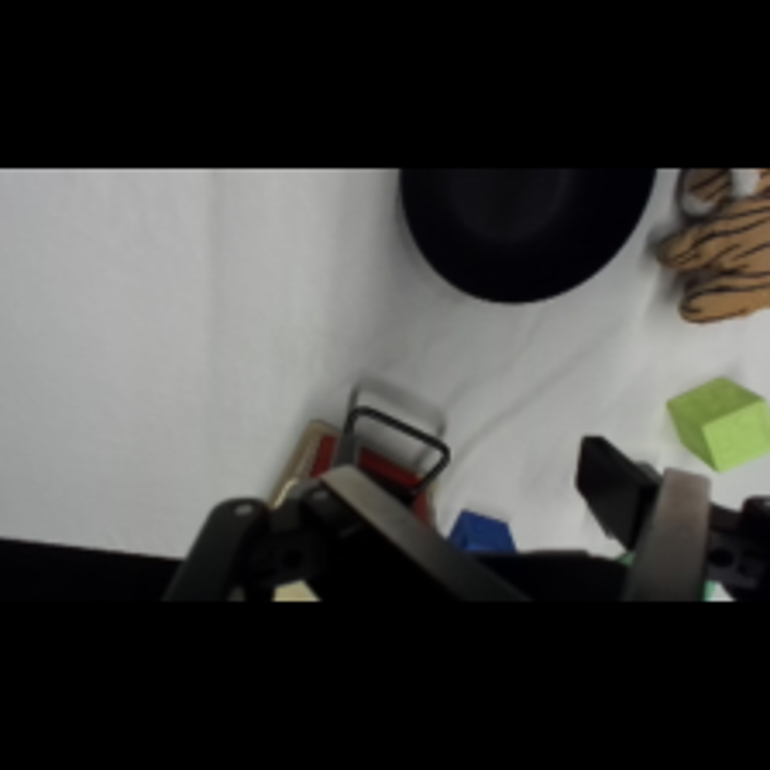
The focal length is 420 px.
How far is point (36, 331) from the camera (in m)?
0.41
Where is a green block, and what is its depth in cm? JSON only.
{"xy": [723, 424], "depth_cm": 37.8}
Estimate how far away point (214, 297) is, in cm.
39.1
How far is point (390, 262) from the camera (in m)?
0.38
